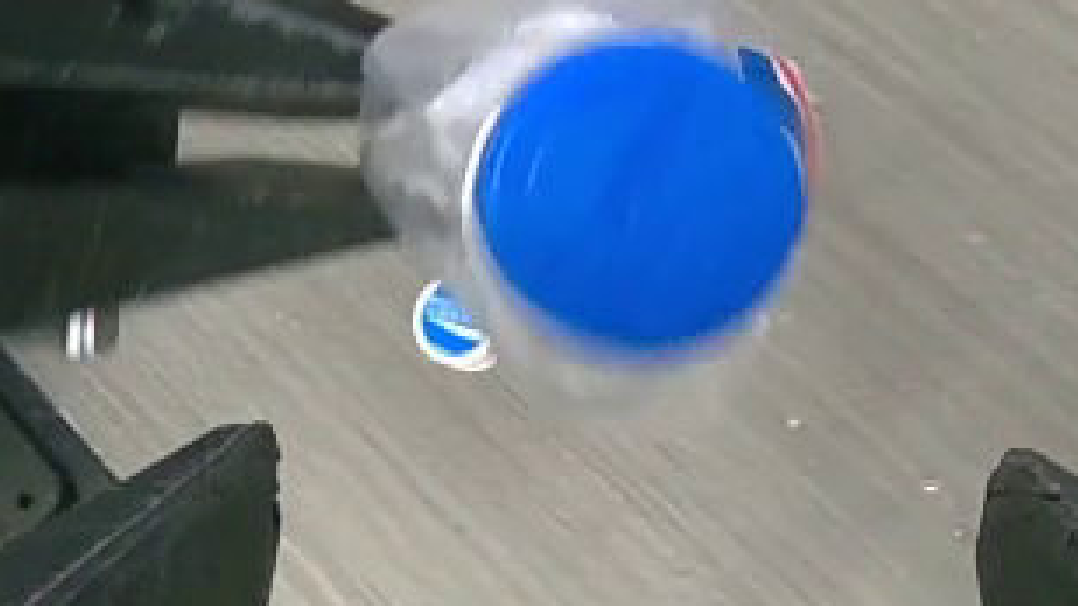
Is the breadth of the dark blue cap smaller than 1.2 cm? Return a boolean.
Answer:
False
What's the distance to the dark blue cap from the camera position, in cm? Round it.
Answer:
12 cm
